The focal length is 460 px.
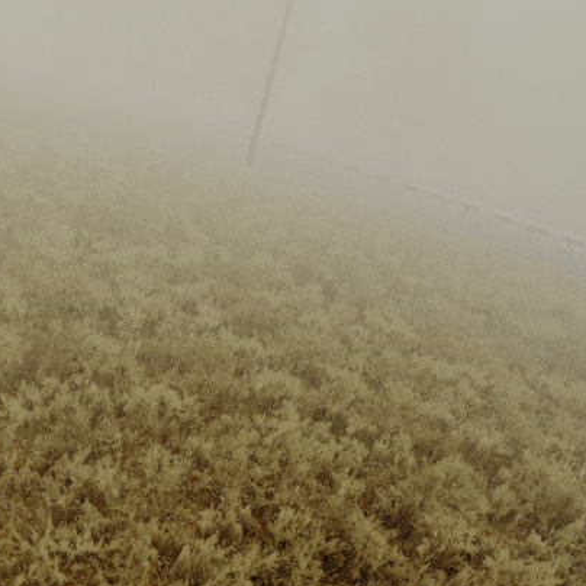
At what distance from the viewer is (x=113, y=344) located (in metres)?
5.39

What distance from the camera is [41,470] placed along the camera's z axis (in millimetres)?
3596

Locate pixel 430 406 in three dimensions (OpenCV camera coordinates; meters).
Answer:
(1.76, 1.53, 6.28)

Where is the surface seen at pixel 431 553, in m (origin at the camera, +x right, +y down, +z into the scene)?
(1.26, 2.41, 4.26)

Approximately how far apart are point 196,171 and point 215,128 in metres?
21.4

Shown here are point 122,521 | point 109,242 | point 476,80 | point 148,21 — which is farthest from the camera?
point 476,80

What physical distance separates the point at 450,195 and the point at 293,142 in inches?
746

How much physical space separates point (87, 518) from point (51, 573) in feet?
2.03

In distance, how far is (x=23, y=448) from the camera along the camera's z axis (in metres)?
3.84

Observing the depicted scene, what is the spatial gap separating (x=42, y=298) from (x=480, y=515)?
5.69 metres

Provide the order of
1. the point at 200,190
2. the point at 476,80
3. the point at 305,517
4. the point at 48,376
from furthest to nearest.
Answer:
1. the point at 476,80
2. the point at 200,190
3. the point at 48,376
4. the point at 305,517

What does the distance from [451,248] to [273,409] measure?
15.0 metres

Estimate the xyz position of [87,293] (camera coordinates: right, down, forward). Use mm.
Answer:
(-2747, 10, 5911)

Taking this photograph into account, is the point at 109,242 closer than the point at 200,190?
Yes

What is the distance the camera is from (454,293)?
12.0 meters

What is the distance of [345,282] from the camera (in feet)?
36.4

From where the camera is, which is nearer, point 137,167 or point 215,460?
point 215,460

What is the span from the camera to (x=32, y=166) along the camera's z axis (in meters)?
11.0

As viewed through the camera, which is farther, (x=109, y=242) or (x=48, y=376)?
(x=109, y=242)

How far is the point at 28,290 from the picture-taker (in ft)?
18.1
